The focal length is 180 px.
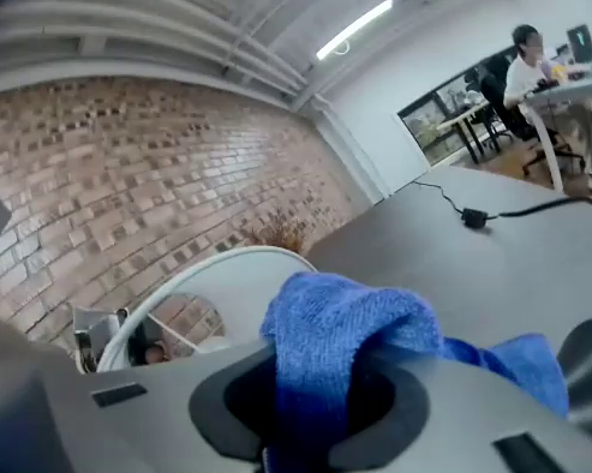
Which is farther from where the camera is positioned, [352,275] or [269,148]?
[269,148]

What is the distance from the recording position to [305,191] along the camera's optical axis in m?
1.60

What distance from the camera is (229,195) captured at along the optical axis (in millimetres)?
938

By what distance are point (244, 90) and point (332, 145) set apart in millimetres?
2179

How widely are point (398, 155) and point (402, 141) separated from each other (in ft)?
0.96

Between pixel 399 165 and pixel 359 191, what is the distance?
0.97m

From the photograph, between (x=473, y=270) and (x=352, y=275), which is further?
(x=352, y=275)

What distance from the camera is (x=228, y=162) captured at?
1049 mm

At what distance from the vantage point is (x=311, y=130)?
121.58 inches

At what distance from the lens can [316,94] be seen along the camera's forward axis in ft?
8.78

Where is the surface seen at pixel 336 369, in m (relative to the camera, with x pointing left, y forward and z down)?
(-0.016, 0.061, 0.053)

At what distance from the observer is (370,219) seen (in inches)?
29.57

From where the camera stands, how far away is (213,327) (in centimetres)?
56.9

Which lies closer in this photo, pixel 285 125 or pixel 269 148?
pixel 269 148

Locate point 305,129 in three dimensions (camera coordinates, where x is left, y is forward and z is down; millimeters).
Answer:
(-145, 2800, -1804)

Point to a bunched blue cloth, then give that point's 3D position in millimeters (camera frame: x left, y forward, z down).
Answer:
(335,330), at (-16, 68, 39)

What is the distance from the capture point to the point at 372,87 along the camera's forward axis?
8.862ft

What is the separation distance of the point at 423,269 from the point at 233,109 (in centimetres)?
183.6
